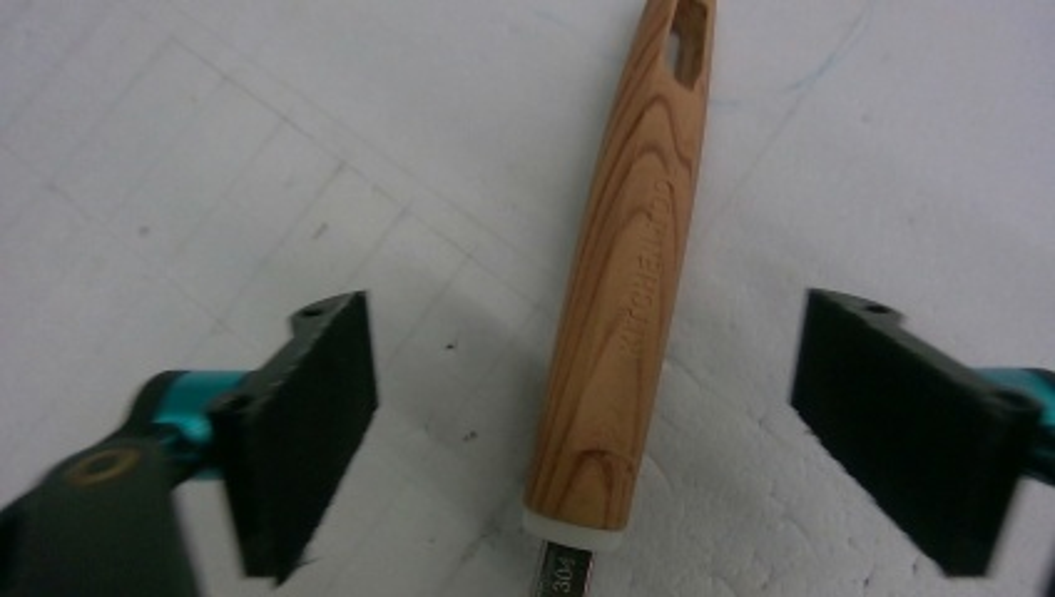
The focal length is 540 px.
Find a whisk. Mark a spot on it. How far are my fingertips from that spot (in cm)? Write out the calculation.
Where the fingertips would meet: pixel (569, 329), depth ≈ 11.2 cm
Whisk: pixel (630, 262), depth ≈ 10.3 cm
Forward = object depth - fingertip depth = 10.3 - 11.2 = -0.9 cm
Right of the fingertips ≈ 1.1 cm
Down from the fingertips ≈ -1.3 cm
Total distance = √(forward² + right² + down²) = √((-0.9)² + 1.1² + (-1.3)²) = 1.9 cm
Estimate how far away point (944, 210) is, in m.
0.12
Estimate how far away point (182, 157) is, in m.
0.13
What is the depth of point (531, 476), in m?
0.10
